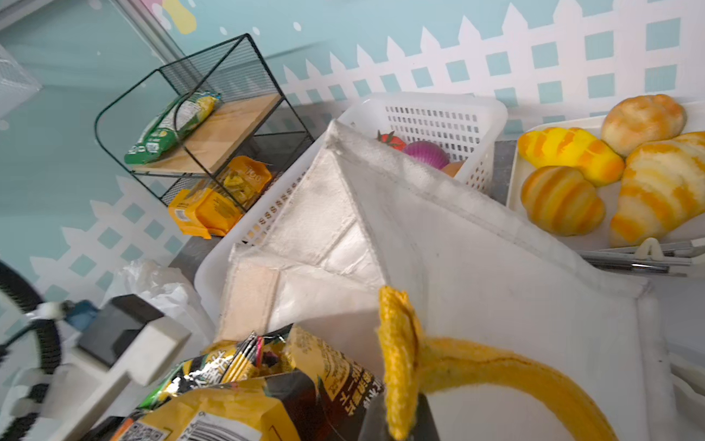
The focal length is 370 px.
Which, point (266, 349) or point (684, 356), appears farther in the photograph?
point (684, 356)

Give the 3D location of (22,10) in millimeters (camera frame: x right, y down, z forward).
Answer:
(-515, -312, 648)

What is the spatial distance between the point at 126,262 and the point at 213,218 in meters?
0.261

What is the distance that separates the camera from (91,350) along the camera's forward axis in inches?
8.93

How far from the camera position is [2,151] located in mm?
665

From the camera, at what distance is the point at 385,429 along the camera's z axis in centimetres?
7.9

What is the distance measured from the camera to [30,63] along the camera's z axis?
67.9 cm

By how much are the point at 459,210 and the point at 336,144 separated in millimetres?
59

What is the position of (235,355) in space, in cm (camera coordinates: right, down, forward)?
(-6.3, 7.0, 21.6)

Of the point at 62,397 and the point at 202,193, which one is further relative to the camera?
the point at 202,193

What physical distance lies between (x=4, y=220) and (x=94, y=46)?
12.55 inches

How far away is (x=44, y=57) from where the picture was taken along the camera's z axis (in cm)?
69.1

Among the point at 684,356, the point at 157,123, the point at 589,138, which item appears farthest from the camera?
the point at 157,123

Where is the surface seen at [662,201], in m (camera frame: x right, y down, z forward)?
(0.276, -0.016, 0.290)

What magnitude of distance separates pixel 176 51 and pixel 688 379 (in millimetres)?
943

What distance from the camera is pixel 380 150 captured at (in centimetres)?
14.3

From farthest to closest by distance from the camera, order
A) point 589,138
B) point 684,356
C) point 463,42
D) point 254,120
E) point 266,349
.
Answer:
point 254,120 → point 463,42 → point 589,138 → point 684,356 → point 266,349

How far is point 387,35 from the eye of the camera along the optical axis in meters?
0.528

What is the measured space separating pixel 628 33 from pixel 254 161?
1.990 feet

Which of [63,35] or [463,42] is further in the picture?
[63,35]

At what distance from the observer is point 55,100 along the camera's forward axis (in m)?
0.707

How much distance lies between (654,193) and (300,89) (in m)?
0.600

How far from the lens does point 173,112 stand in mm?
633
